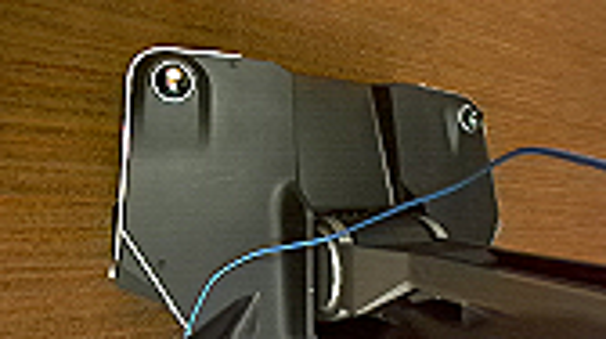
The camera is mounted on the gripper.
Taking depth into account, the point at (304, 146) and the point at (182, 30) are 31 centimeters apart.
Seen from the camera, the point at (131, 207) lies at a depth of 39 centimeters.
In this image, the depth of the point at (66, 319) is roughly 47 centimeters.
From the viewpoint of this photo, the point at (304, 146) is 53 centimeters away.
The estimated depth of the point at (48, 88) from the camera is 58 centimeters.
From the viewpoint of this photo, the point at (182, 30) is 58 centimeters away.
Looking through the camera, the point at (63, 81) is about 60 centimeters away.
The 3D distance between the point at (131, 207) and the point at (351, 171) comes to 33 centimeters.
